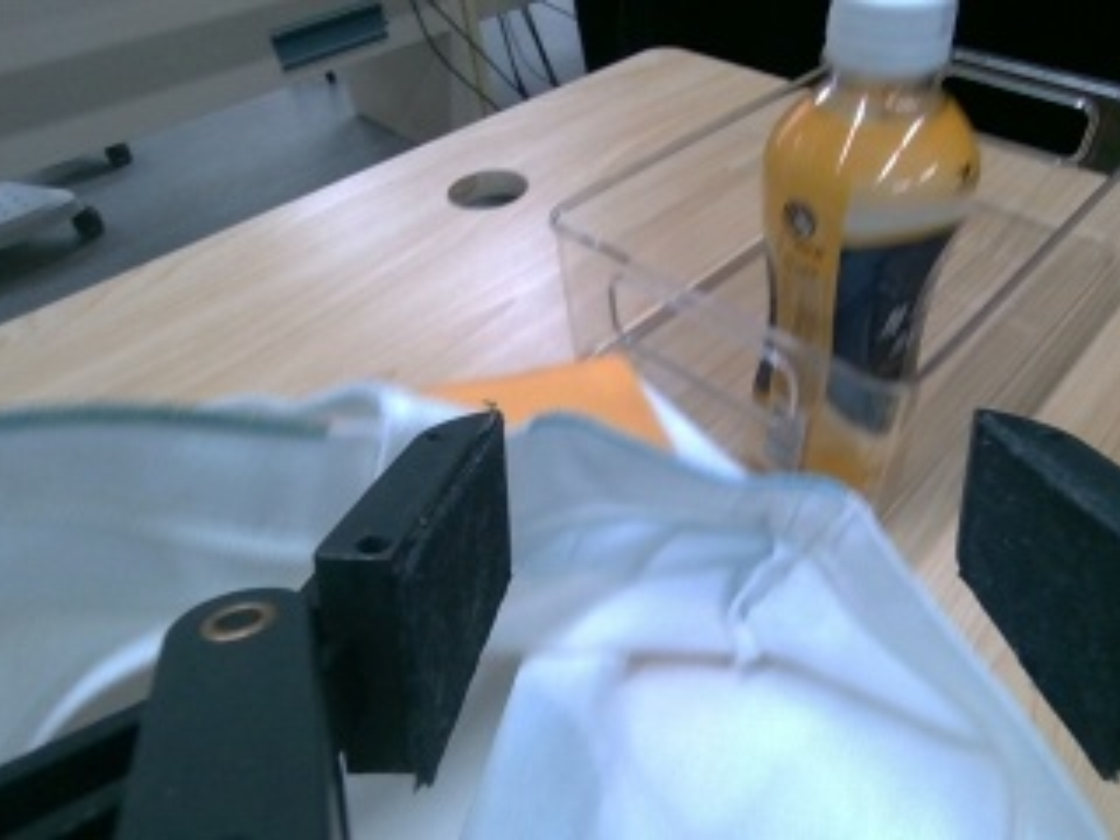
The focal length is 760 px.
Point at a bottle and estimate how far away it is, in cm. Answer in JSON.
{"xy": [873, 145], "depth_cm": 19.9}
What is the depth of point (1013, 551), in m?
0.089
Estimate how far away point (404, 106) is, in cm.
181.8
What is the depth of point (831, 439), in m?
0.241
